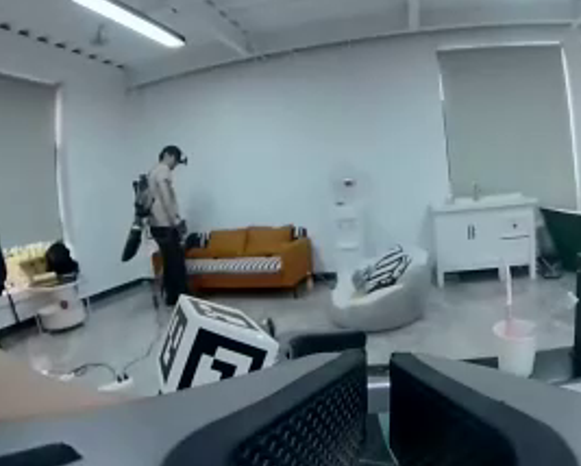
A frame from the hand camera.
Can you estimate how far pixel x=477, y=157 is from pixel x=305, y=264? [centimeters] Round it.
222
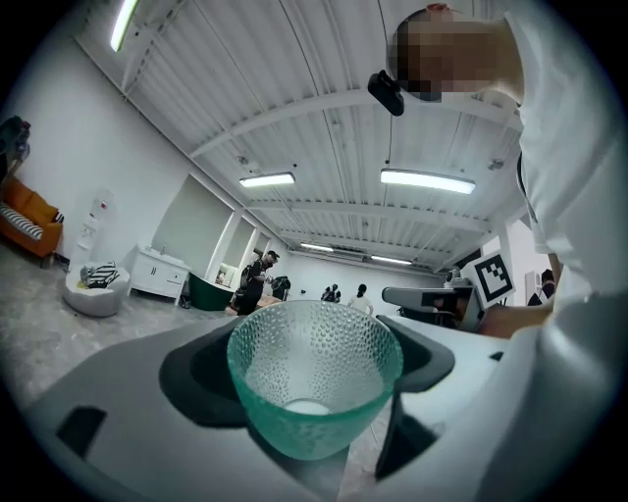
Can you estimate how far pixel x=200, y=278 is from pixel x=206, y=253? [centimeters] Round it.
94
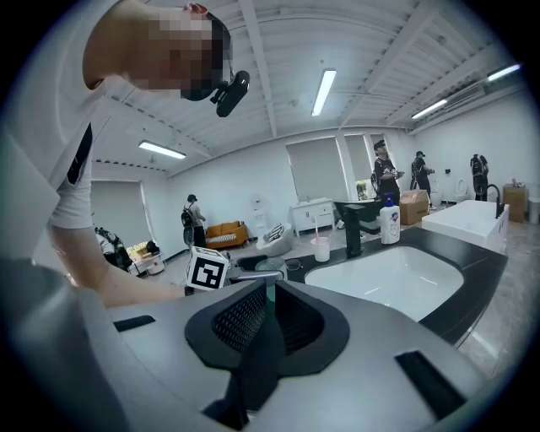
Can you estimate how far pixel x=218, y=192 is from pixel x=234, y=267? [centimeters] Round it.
372
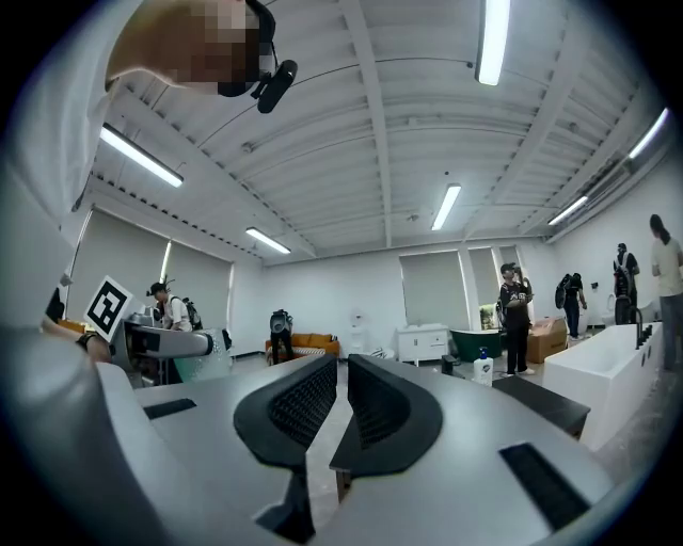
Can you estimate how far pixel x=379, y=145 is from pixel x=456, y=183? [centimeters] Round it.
108
